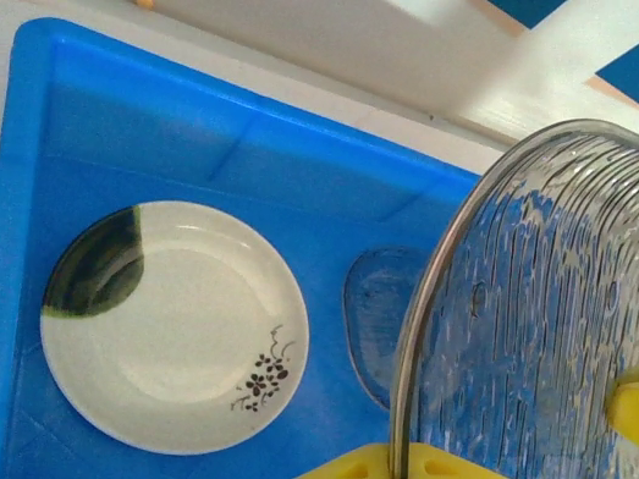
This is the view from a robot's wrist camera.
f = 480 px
Query: At what distance from the camera does the grey plate located at (369, 320) appear (cm)? Round it. It may not be in the frame, in which case answer "can't see it".
Result: 37
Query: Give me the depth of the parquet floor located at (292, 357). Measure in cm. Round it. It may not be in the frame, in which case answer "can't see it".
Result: can't see it
Query: Point to the cream plate. It may not be in the frame, in which case answer "can't see it".
Result: (170, 324)
